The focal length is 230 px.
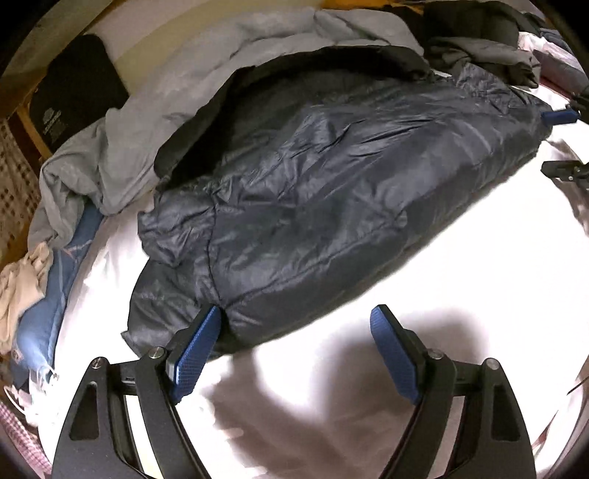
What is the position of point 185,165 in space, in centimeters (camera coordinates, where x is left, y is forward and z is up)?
(15.2, 27.7, 11.3)

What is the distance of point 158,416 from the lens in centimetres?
4.0

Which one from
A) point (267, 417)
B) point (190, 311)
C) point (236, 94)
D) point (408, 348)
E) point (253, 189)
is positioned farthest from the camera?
point (236, 94)

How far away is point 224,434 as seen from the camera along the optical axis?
0.303 feet

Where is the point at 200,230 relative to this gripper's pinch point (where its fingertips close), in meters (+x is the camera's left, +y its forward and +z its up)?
(0.070, 0.031, 0.047)

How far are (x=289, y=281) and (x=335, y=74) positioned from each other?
1.242 feet

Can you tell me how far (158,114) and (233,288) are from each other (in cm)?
59.4

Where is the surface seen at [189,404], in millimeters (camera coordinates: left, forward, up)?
(68, 110, -103)

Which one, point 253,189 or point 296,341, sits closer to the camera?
point 296,341

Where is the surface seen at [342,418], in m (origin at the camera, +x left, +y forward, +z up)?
(-0.024, 0.084, -0.083)

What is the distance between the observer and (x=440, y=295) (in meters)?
0.103

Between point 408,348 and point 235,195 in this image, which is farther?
point 235,195

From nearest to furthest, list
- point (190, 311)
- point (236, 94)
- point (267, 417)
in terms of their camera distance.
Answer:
point (267, 417) < point (190, 311) < point (236, 94)

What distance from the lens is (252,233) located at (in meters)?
0.137

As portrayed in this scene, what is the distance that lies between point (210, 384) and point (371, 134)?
19.8 centimetres

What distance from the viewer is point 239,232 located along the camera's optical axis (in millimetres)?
142

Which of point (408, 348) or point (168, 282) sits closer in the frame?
point (408, 348)

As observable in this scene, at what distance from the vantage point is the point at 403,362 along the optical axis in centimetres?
6.8

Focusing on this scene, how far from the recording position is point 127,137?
45.6cm

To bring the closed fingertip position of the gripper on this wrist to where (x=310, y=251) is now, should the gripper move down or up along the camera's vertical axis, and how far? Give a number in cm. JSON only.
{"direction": "up", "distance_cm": 3.2}

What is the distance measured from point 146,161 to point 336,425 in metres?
0.572

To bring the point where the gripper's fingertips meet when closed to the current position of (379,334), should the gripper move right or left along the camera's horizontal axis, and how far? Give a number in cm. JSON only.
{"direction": "right", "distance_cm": 4.0}

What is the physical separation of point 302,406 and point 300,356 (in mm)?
29

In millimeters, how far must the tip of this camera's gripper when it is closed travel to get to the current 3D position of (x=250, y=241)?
45

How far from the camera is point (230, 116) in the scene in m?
0.326

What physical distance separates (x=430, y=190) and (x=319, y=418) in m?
0.132

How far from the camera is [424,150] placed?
11.2cm
